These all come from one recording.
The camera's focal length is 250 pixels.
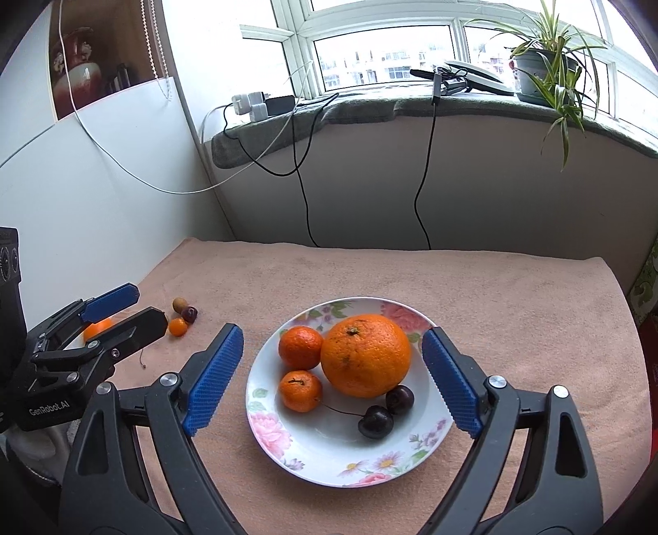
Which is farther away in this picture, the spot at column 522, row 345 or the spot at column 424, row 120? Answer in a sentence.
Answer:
Looking at the spot at column 522, row 345 and the spot at column 424, row 120, the one further back is the spot at column 424, row 120.
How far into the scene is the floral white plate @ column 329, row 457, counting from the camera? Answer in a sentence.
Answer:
Looking through the camera, the floral white plate @ column 329, row 457 is about 14.7 cm away.
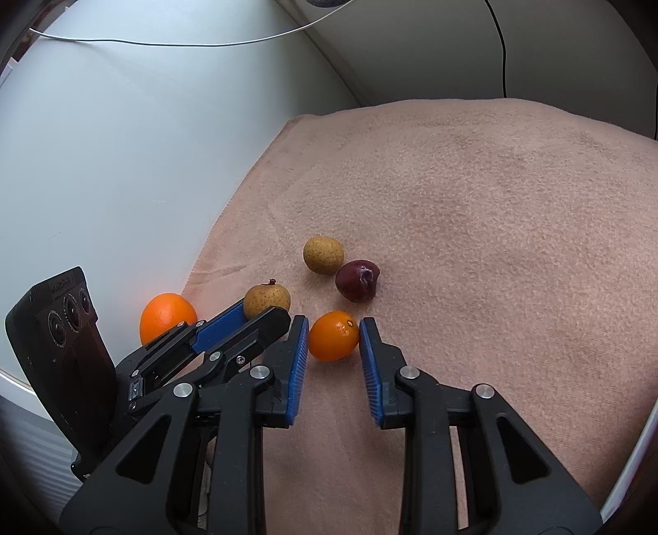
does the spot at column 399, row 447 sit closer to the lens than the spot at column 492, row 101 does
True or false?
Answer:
True.
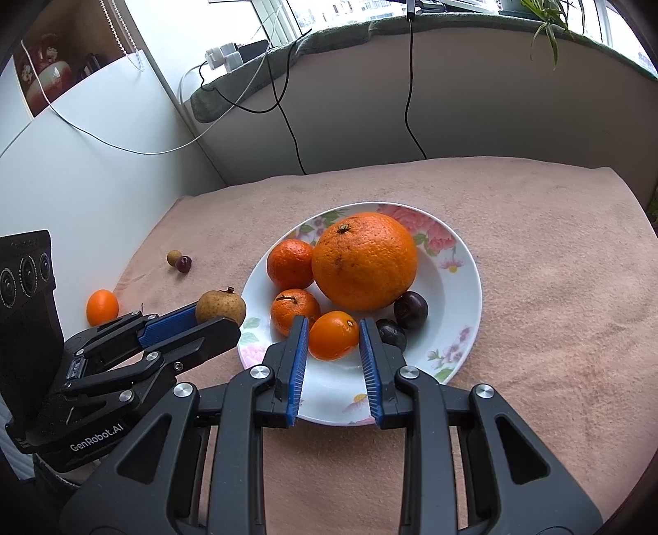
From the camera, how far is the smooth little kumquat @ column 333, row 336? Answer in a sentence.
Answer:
The smooth little kumquat @ column 333, row 336 sits 11.6 cm from the camera.
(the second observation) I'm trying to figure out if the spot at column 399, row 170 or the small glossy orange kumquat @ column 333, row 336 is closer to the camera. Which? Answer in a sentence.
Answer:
In the comparison between the spot at column 399, row 170 and the small glossy orange kumquat @ column 333, row 336, the closer to the camera is the small glossy orange kumquat @ column 333, row 336.
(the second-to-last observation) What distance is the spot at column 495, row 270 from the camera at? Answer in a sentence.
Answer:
The spot at column 495, row 270 lies at roughly 10.5 cm from the camera.
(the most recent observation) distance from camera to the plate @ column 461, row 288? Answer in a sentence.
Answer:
From where the picture was taken, the plate @ column 461, row 288 is about 14.9 cm away.
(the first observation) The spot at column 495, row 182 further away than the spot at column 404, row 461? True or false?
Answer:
True.
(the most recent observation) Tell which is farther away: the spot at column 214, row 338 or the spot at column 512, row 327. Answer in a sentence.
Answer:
Seen from the camera, of the spot at column 214, row 338 and the spot at column 512, row 327 the further one is the spot at column 512, row 327.
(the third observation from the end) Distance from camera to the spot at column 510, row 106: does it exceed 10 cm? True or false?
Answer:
True.
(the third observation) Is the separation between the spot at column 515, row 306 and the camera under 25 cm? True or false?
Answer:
True.
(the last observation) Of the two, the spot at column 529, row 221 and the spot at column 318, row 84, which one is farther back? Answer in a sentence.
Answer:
For the spot at column 529, row 221 versus the spot at column 318, row 84, the deeper object is the spot at column 318, row 84.
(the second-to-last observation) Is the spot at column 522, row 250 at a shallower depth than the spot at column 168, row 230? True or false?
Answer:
True.
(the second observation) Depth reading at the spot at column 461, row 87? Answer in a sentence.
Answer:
The distance from the camera to the spot at column 461, row 87 is 24.7 cm.
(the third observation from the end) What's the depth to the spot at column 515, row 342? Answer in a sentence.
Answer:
The distance from the camera to the spot at column 515, row 342 is 19.4 cm.
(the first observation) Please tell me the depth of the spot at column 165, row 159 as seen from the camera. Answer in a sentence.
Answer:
The spot at column 165, row 159 is at a depth of 44.4 cm.
